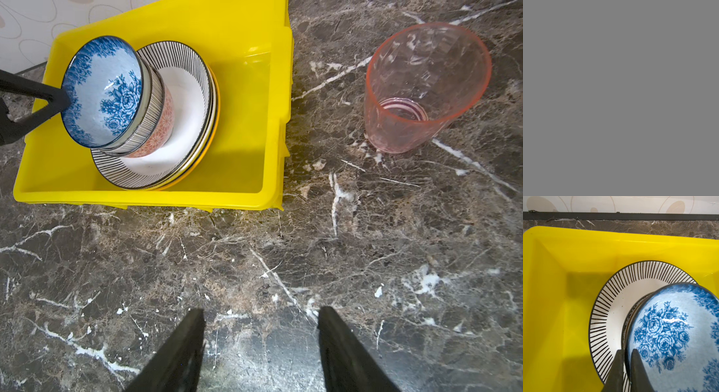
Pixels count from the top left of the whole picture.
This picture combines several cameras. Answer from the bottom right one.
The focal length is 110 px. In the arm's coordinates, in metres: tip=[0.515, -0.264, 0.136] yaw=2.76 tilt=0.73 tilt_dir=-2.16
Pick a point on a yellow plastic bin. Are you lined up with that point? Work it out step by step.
Yellow plastic bin: at (590, 234)
Going straight down, the gripper lands at: (616, 341)
Offset right in the image ≈ -0.040 m
Offset up in the image ≈ 0.124 m
Image right, in the arm's axes = (cos(yaw), sin(yaw)) = (cos(2.76), sin(2.76)) = (-0.928, 0.372)
Image up, in the arm's axes = (-sin(yaw), cos(yaw)) = (-0.372, -0.928)
Move = offset right × image right + offset up × image up = -0.040 × (-0.928, 0.372) + 0.124 × (-0.372, -0.928) = (-0.009, -0.130) m
Goal = tip + move = (0.515, -0.264) + (-0.009, -0.130) = (0.506, -0.394) m
Distance to move = √((-0.009)² + (-0.130)²) = 0.130 m
Lined up (within 0.02 m)? 0.130 ≥ 0.02, so no
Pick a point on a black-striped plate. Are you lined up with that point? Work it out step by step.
Black-striped plate: at (607, 315)
Going straight down, the gripper lands at: (616, 341)
Offset right in the image ≈ -0.016 m
Offset up in the image ≈ 0.038 m
Image right, in the arm's axes = (cos(yaw), sin(yaw)) = (cos(2.76), sin(2.76)) = (-0.928, 0.372)
Image up, in the arm's axes = (-sin(yaw), cos(yaw)) = (-0.372, -0.928)
Move = offset right × image right + offset up × image up = -0.016 × (-0.928, 0.372) + 0.038 × (-0.372, -0.928) = (0.001, -0.041) m
Goal = tip + move = (0.515, -0.264) + (0.001, -0.041) = (0.516, -0.305) m
Distance to move = √(0.001² + (-0.041)²) = 0.041 m
Lined up (within 0.02 m)? 0.041 ≥ 0.02, so no
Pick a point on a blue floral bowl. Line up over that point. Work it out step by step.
Blue floral bowl: at (683, 331)
Going straight down, the gripper lands at: (616, 341)
Offset right in the image ≈ 0.081 m
Offset up in the image ≈ 0.015 m
Image right, in the arm's axes = (cos(yaw), sin(yaw)) = (cos(2.76), sin(2.76)) = (-0.928, 0.372)
Image up, in the arm's axes = (-sin(yaw), cos(yaw)) = (-0.372, -0.928)
Move = offset right × image right + offset up × image up = 0.081 × (-0.928, 0.372) + 0.015 × (-0.372, -0.928) = (-0.081, 0.016) m
Goal = tip + move = (0.515, -0.264) + (-0.081, 0.016) = (0.434, -0.248) m
Distance to move = √((-0.081)² + 0.016²) = 0.083 m
Already lined up (within 0.02 m)? 0.083 ≥ 0.02, so no
